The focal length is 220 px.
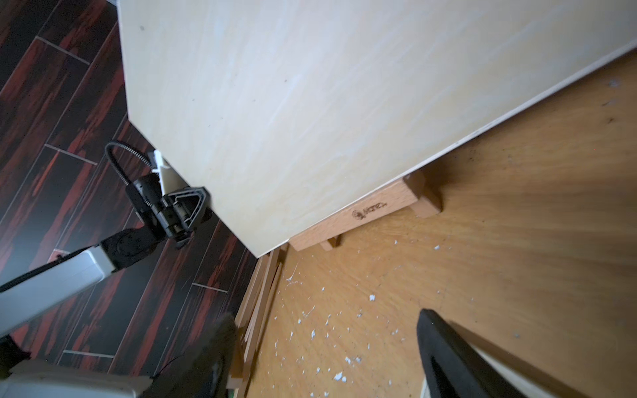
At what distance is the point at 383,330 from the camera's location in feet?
0.641

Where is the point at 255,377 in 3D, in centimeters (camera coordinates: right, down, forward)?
(-11.4, 29.4, 39.0)

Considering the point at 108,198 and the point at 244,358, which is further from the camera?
the point at 108,198

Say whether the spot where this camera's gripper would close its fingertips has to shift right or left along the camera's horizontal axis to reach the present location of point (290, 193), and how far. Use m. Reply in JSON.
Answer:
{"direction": "left", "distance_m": 0.035}

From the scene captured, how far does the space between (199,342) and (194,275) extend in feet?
2.546

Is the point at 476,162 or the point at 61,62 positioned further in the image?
the point at 61,62

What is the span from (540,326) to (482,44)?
0.454 feet

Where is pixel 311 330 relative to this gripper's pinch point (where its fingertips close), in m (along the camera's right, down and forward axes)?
(-0.012, 0.111, 0.196)

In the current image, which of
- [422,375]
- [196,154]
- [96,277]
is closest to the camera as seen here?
[422,375]

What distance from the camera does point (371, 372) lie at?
18.9 cm

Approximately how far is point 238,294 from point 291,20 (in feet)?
2.653

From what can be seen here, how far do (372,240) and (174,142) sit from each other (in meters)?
0.309

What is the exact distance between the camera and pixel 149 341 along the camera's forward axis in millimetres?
680

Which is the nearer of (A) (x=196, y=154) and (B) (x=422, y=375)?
(B) (x=422, y=375)

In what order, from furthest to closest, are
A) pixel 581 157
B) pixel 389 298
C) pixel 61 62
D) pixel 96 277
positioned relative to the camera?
pixel 61 62 > pixel 96 277 > pixel 389 298 > pixel 581 157

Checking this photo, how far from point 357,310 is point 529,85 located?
21.3cm

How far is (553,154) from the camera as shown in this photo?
0.136m

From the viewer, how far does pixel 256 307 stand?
478 millimetres

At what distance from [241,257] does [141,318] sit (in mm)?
319

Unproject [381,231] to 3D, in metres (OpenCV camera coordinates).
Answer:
(0.068, 0.034, 0.246)

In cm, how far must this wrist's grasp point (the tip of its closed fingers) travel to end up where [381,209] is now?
11.0

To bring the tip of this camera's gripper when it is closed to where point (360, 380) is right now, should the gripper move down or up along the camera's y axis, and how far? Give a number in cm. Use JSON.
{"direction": "down", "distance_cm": 10.0}

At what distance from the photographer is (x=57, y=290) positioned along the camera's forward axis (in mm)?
358

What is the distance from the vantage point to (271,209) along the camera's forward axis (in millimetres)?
298

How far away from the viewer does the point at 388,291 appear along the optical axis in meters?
0.207

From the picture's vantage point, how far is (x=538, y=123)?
0.149 meters

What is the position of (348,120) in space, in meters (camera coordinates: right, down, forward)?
(0.022, -0.056, 0.174)
